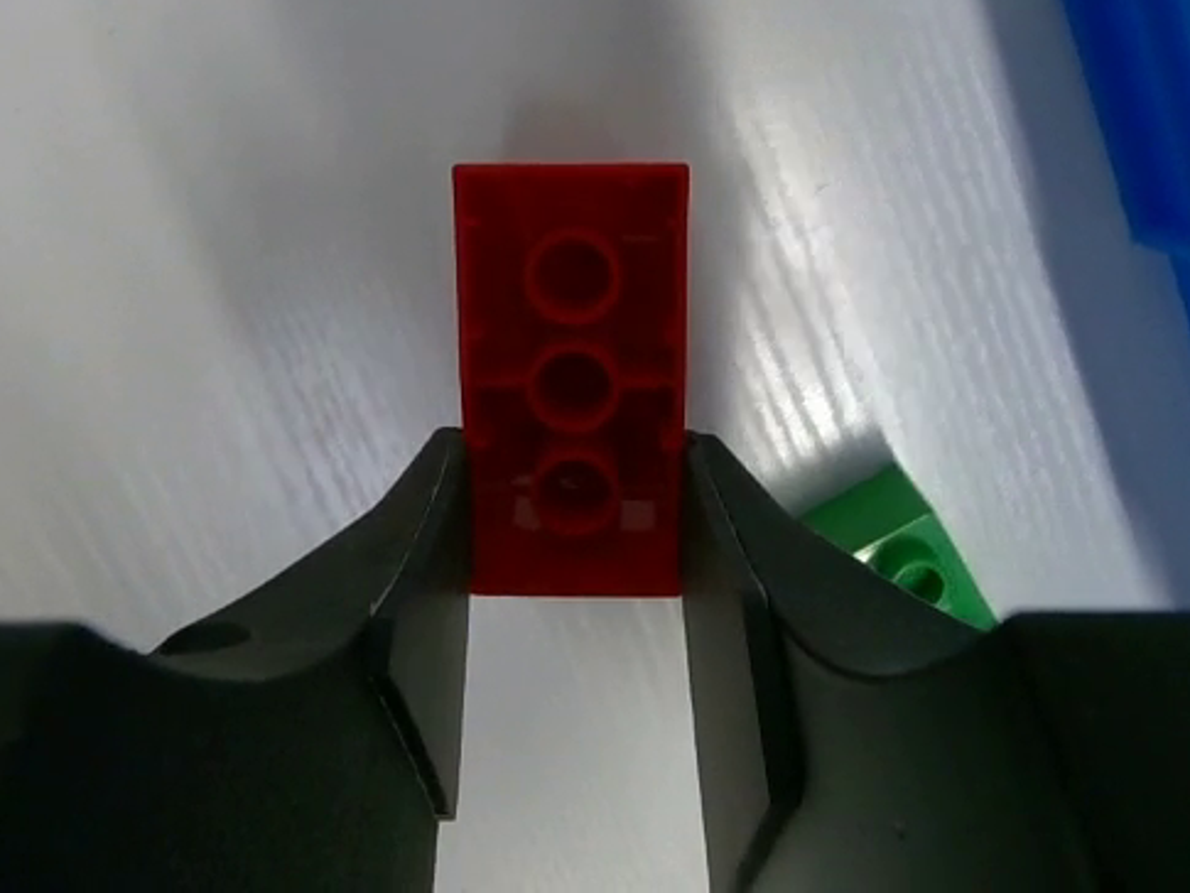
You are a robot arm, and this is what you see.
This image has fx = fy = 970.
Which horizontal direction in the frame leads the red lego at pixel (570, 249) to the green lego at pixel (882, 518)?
Right
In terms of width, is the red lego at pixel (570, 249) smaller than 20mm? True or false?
False
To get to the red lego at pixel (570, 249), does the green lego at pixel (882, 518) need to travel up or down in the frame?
Up
